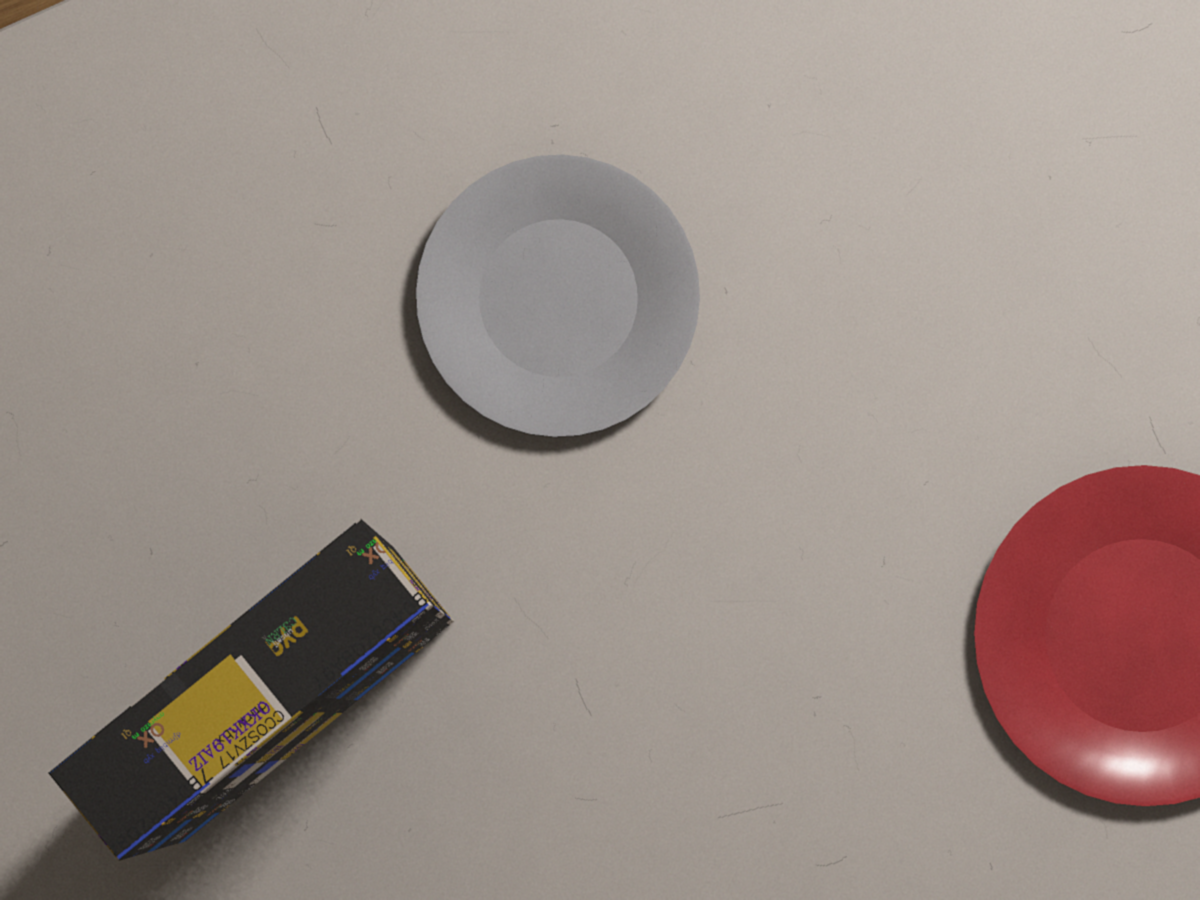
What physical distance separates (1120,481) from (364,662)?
0.498 metres

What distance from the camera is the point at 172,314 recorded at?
2.071 m

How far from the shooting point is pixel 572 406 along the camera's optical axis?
205.4 centimetres

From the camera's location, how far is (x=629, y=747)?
6.734ft

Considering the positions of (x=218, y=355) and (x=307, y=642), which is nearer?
(x=307, y=642)

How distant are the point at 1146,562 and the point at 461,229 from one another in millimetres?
434

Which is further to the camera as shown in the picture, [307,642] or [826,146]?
[826,146]

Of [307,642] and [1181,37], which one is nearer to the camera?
[307,642]

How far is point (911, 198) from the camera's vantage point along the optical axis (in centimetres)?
207.6

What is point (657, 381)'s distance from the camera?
2.051 meters

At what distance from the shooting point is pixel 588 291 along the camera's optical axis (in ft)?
6.784

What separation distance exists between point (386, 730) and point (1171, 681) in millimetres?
447

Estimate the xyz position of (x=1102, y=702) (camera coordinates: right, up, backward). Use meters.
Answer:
(0.285, -0.143, -2.051)

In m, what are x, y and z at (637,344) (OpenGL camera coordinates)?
(0.021, 0.060, -2.062)

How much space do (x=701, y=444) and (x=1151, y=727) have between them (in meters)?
0.302

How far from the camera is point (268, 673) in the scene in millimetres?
1765

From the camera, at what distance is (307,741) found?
205.0 cm

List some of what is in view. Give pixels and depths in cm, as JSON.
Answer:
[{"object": "plate", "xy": [558, 295], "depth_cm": 206.8}]
